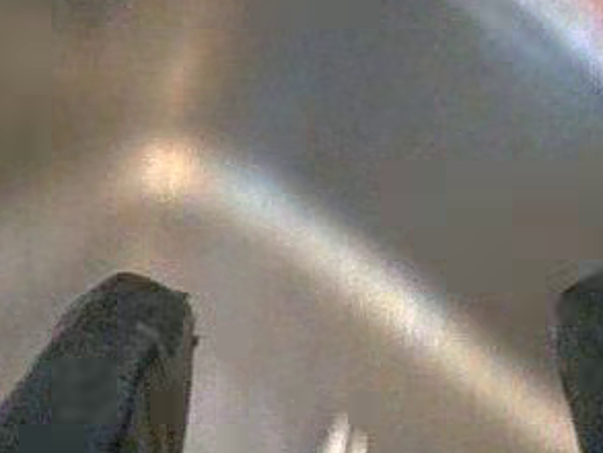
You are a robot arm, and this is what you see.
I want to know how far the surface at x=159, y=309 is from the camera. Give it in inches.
3.4 inches
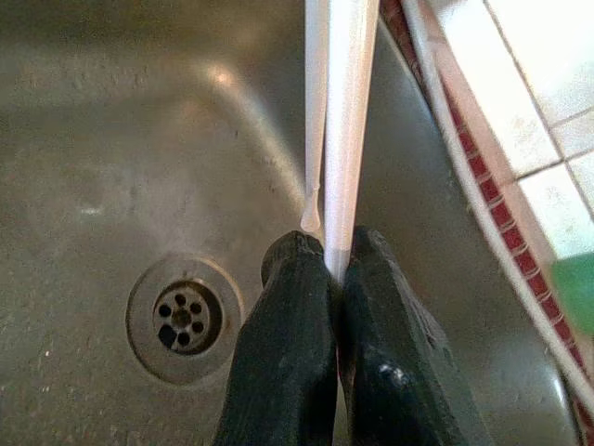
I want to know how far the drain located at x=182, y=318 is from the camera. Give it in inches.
10.1 inches
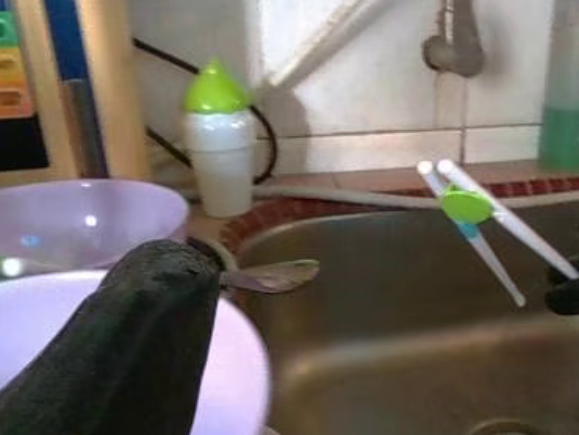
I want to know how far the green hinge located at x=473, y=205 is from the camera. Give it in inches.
11.6 inches
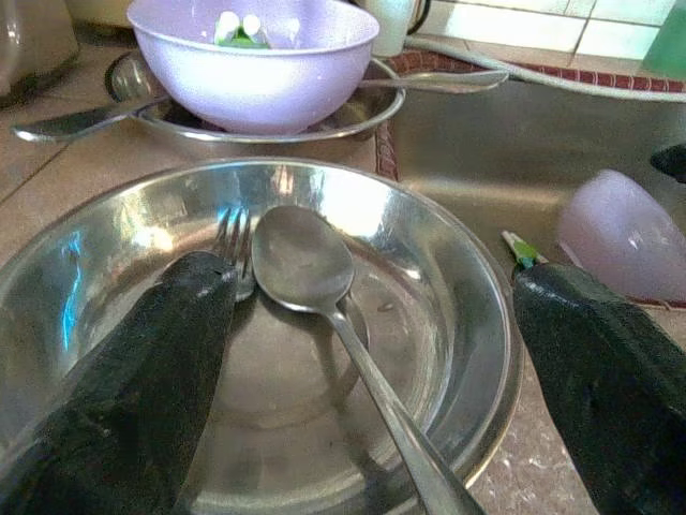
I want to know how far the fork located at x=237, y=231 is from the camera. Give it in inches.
7.3 inches
